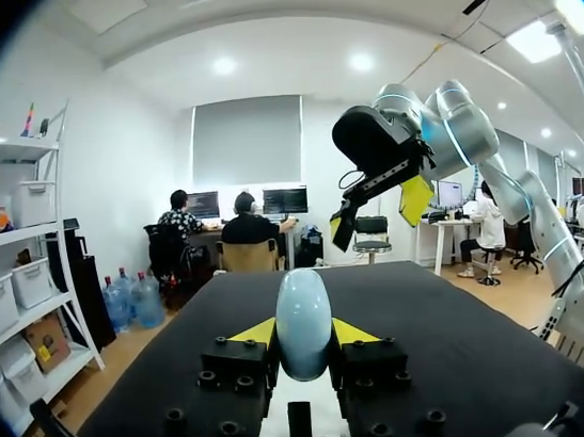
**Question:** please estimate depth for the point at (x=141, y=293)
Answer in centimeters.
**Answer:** 146.6 centimeters or so.

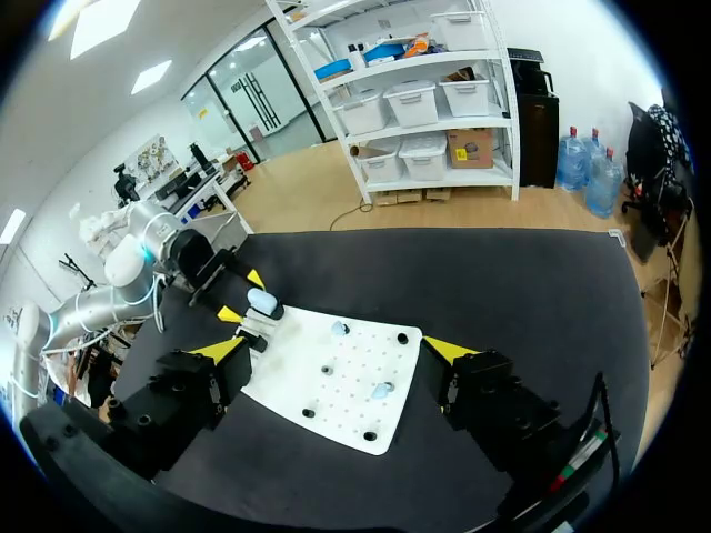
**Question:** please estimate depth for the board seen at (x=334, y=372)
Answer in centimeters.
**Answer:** 26.6 centimeters or so.

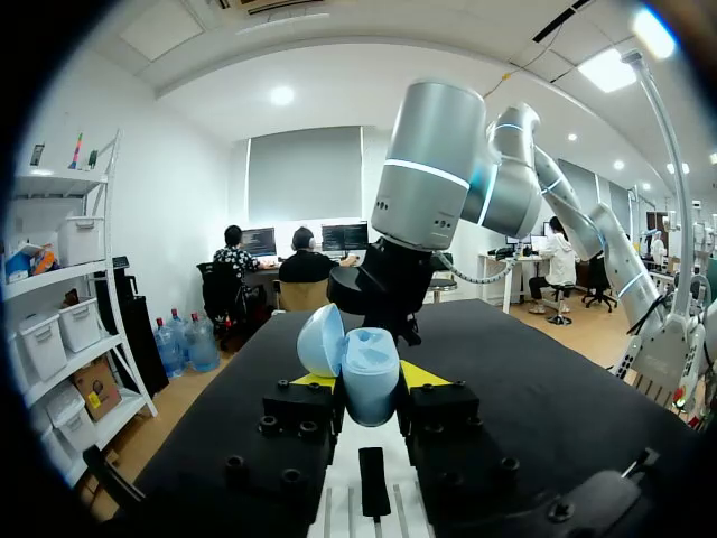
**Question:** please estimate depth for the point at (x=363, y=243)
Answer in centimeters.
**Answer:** 273.7 centimeters or so.

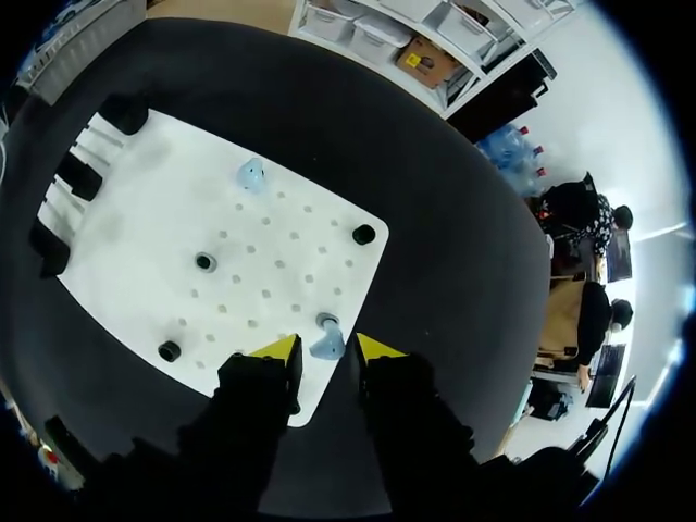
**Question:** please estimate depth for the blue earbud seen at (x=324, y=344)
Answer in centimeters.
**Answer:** 10.3 centimeters or so.

